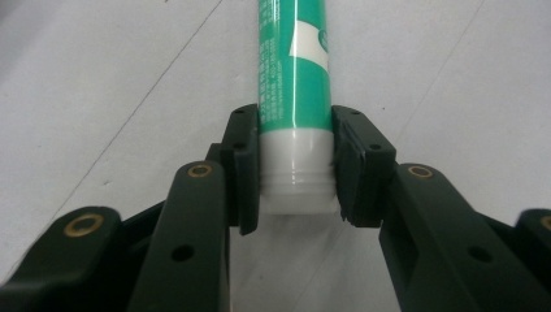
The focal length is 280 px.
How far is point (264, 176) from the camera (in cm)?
8.1
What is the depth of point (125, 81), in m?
0.111
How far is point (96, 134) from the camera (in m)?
0.108
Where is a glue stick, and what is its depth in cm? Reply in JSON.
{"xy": [296, 177], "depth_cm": 7.6}
